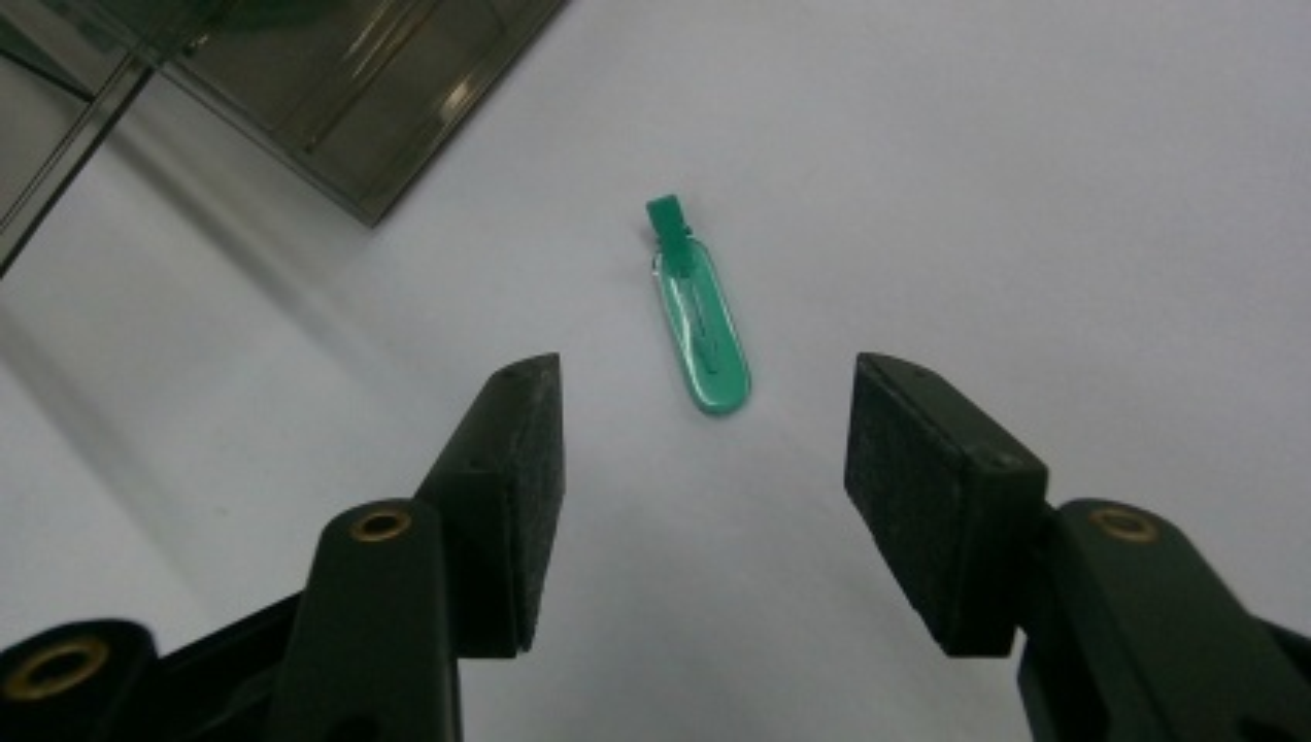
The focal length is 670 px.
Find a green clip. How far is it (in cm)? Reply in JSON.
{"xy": [703, 319], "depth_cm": 16.2}
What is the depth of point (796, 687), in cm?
14.4
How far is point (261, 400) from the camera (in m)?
0.183
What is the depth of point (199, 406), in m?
0.186
